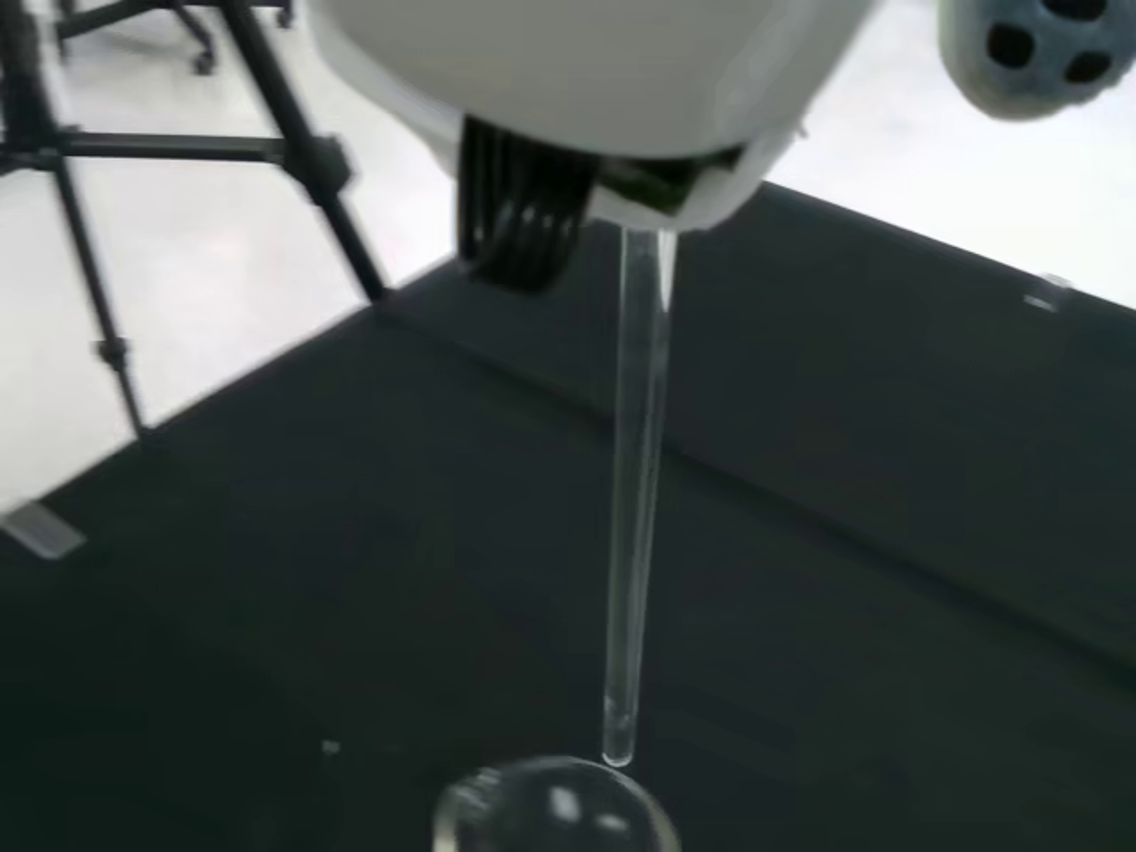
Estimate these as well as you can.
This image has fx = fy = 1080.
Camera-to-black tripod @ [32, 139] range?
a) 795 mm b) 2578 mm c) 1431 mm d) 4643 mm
a
